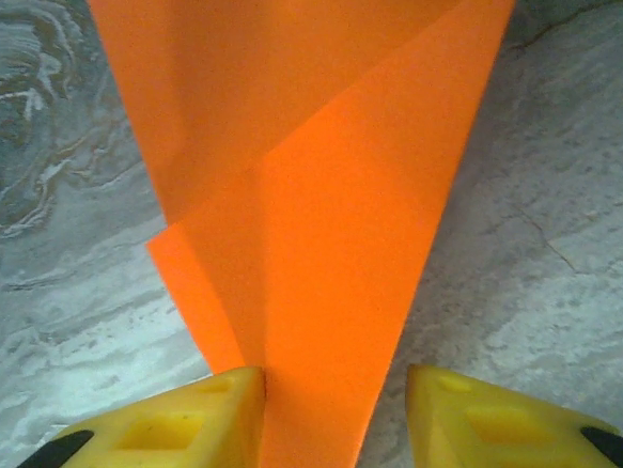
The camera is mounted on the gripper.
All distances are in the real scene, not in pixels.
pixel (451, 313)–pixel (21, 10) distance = 15.7 centimeters
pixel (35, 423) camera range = 12.9 centimeters
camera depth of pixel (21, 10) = 13.3 centimeters
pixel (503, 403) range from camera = 7.0 centimeters
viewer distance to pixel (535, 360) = 9.7 centimeters
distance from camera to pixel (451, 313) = 10.2 centimeters
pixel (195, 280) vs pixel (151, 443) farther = pixel (195, 280)
